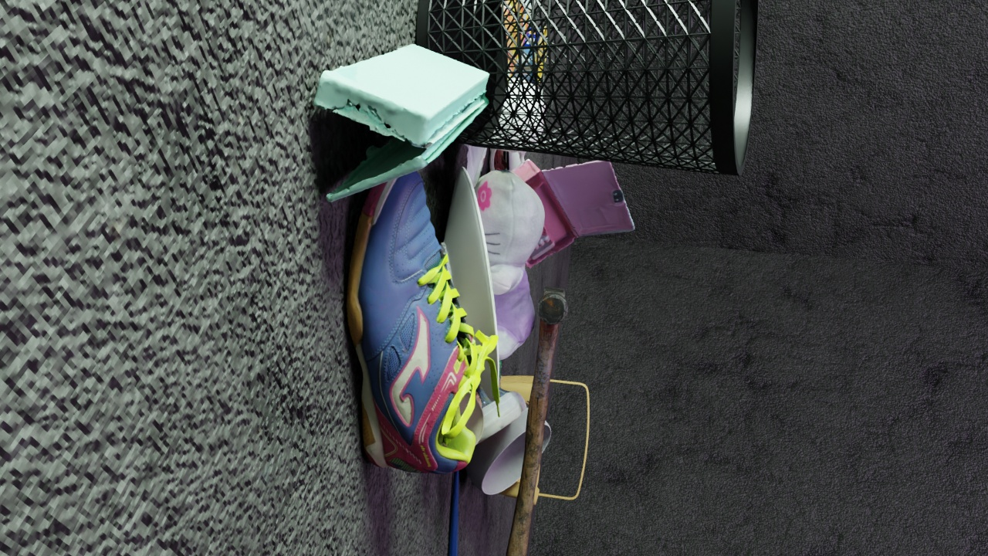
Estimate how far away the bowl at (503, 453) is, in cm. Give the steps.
Edges: (546, 421), (484, 493)
Real size ~ 13.4 cm
Apparent size = sqrt((546 - 484)**2 + (493 - 421)**2) = 95 px
Focal length ~ 710 px
Distance from the camera = focal length * real size / apparent size = 710 * 13.4 / 95 = 100.1 cm
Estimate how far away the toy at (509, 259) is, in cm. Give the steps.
Edges: (494, 169), (518, 347)
Real size ~ 20.0 cm
Apparent size = sqrt((518 - 494)**2 + (347 - 169)**2) = 180 px
Distance from the camera = focal length * real size / apparent size = 710 * 20.0 / 180 = 78.9 cm
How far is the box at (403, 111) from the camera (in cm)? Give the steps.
Edges: (327, 199), (488, 75)
Real size ~ 13.5 cm
Apparent size = sqrt((488 - 327)**2 + (199 - 75)**2) = 203 px
Distance from the camera = focal length * real size / apparent size = 710 * 13.5 / 203 = 47.2 cm
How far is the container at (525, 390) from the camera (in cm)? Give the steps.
Edges: (552, 379), (552, 499)
Real size ~ 18.8 cm
Apparent size = 499 - 379 = 120 px
Distance from the camera = focal length * real size / apparent size = 710 * 18.8 / 120 = 111.2 cm
